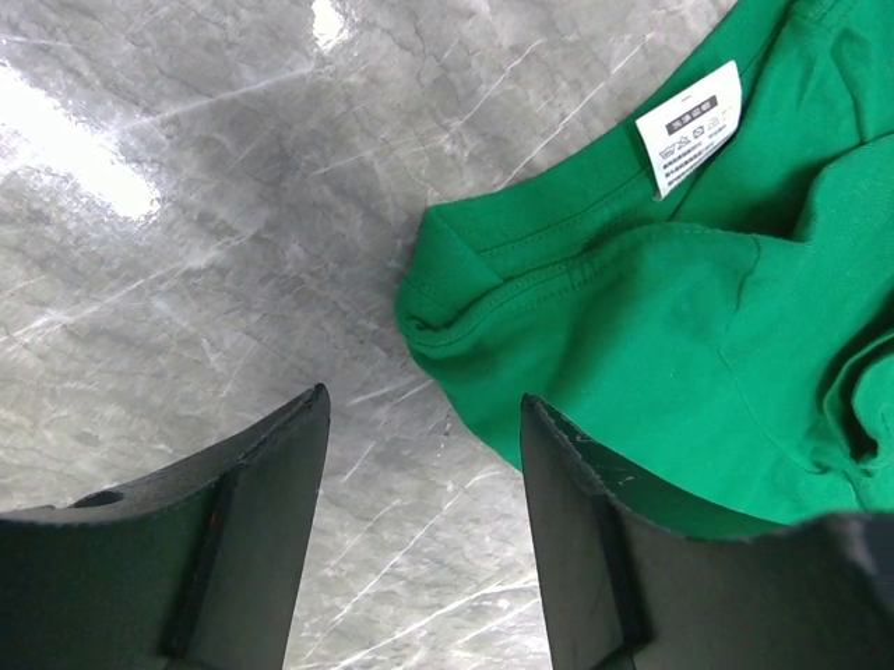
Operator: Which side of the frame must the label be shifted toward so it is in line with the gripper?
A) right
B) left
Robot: B
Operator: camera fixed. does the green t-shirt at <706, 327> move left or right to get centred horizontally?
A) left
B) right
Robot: A
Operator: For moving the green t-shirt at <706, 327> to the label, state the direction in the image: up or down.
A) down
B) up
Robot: B
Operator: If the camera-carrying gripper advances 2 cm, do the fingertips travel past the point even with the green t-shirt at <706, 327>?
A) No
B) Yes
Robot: A
